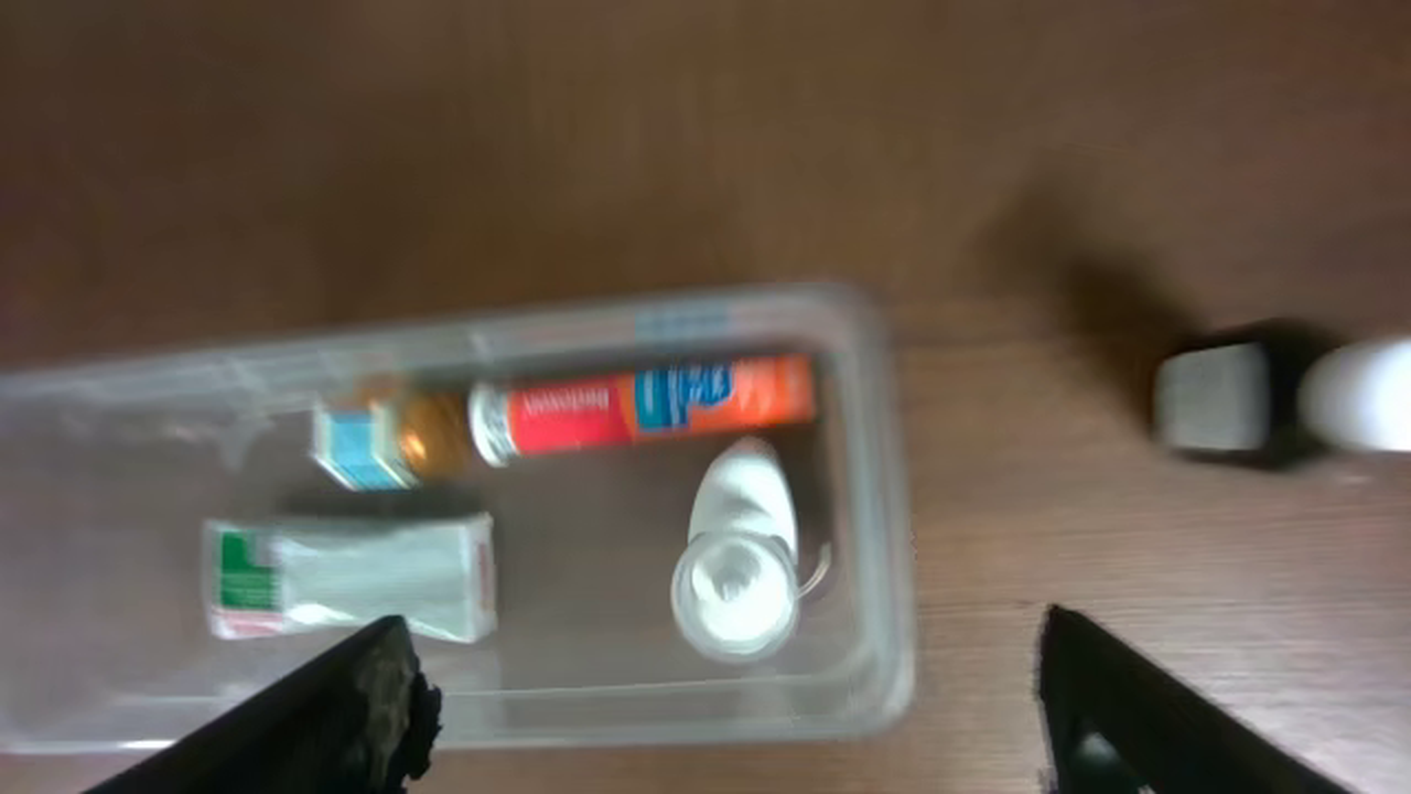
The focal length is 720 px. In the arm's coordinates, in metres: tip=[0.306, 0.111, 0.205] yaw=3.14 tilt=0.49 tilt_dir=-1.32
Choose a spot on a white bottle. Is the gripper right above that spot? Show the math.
White bottle: at (737, 570)
Going straight down, the gripper lands at: (749, 540)
Offset right in the picture ≈ -0.003 m
Offset up in the picture ≈ -0.008 m
Picture right, in the arm's axes = (cos(yaw), sin(yaw)) = (cos(3.14), sin(3.14)) = (-1.000, 0.002)
Picture up, in the arm's axes = (-sin(yaw), cos(yaw)) = (-0.002, -1.000)
Move = offset right × picture right + offset up × picture up = -0.003 × (-1.000, 0.002) + (-0.008) × (-0.002, -1.000) = (0.003, 0.008) m
Goal = tip + move = (0.306, 0.111) + (0.003, 0.008) = (0.309, 0.119) m
Length of the move = √(0.003² + 0.008²) = 0.009 m
Lined up (within 0.02 m)? 0.009 < 0.02, so yes
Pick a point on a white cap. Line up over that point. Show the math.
White cap: at (1354, 395)
Going straight down, the gripper lands at: (749, 540)
Offset right in the picture ≈ 0.158 m
Offset up in the picture ≈ 0.039 m
Picture right, in the arm's axes = (cos(yaw), sin(yaw)) = (cos(3.14), sin(3.14)) = (-1.000, 0.002)
Picture up, in the arm's axes = (-sin(yaw), cos(yaw)) = (-0.002, -1.000)
Move = offset right × picture right + offset up × picture up = 0.158 × (-1.000, 0.002) + 0.039 × (-0.002, -1.000) = (-0.158, -0.039) m
Goal = tip + move = (0.306, 0.111) + (-0.158, -0.039) = (0.148, 0.072) m
Length of the move = √((-0.158)² + (-0.039)²) = 0.163 m
Lined up before the move (within 0.02 m)? 0.163 ≥ 0.02, so no
